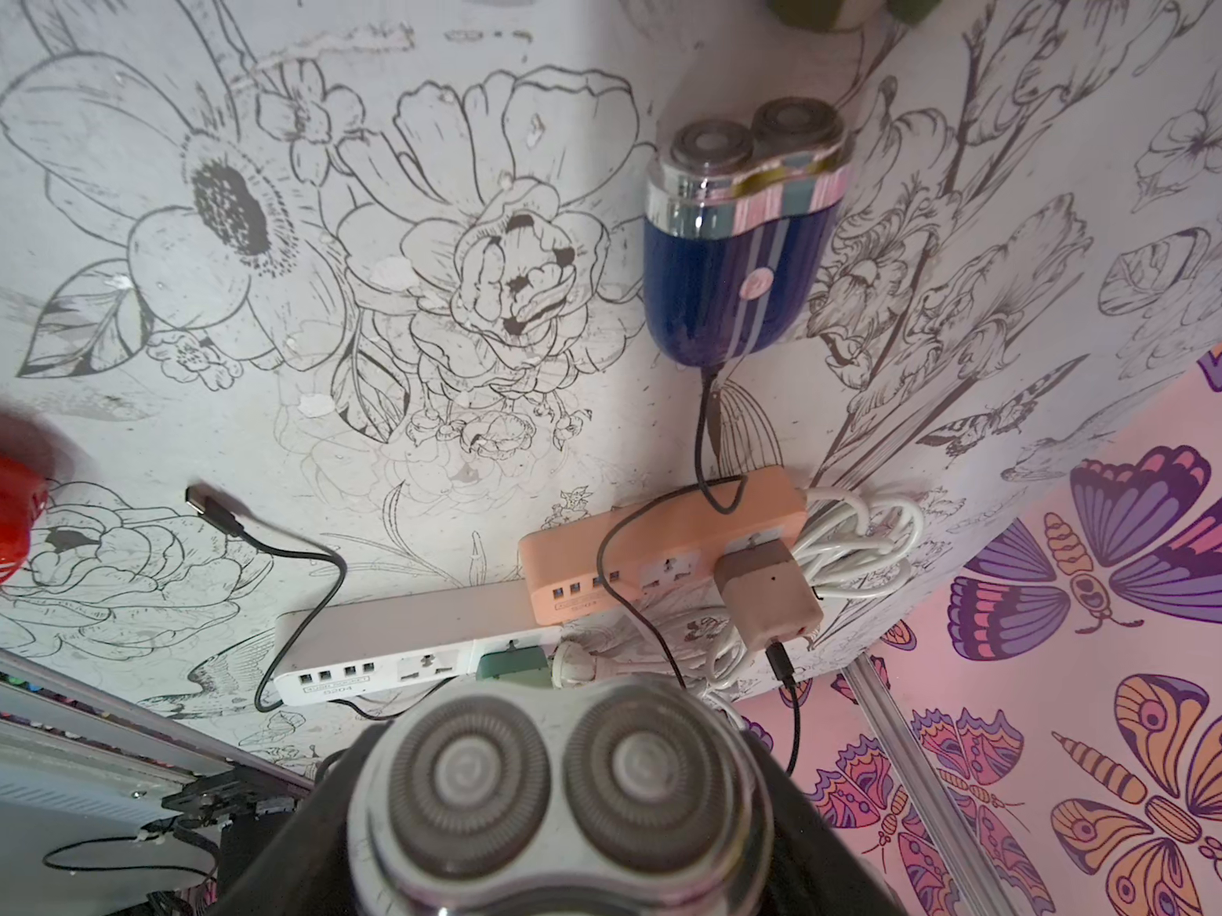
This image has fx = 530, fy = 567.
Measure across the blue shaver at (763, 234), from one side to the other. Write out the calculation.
Physical size ≈ 5.3 cm
Opposite edges: (646, 225), (827, 239)
Apparent size = √((827 − 646)² + (239 − 225)²) = 182 px
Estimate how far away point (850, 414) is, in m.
0.28
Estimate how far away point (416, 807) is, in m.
0.07
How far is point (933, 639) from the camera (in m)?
0.68
